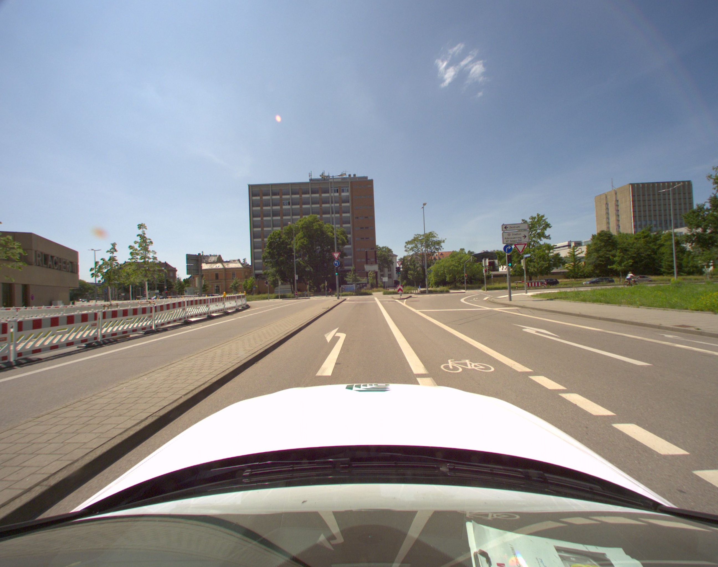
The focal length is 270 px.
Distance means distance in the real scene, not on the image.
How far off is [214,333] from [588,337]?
11.3 m

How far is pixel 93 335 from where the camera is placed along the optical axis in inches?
405

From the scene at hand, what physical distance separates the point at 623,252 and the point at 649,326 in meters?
67.3

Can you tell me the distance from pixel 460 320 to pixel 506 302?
8.78 m

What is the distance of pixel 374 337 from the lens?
7.70 m

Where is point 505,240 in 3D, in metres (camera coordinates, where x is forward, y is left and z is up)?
(18.13, -9.51, 2.77)

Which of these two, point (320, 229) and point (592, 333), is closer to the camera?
point (592, 333)

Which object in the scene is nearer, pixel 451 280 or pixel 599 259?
pixel 451 280

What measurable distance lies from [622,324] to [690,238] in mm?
80398

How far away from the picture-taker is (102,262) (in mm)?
20179

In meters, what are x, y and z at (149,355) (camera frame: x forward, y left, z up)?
(6.55, 5.23, -1.77)

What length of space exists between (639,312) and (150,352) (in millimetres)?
16283

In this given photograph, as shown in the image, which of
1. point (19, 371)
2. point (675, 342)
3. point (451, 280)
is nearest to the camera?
point (19, 371)

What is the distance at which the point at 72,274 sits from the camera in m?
33.0

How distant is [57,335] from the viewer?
38.3ft

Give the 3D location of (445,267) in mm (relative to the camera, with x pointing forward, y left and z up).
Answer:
(55630, -16808, 3051)

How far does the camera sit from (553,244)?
182 feet

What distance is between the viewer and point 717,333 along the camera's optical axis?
672cm

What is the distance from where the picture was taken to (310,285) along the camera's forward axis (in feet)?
211

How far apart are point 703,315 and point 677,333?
10.8ft

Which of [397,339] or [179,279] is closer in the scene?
[397,339]

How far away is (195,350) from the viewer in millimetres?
6704

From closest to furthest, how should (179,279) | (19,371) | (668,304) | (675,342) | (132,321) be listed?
(19,371) < (675,342) < (668,304) < (132,321) < (179,279)
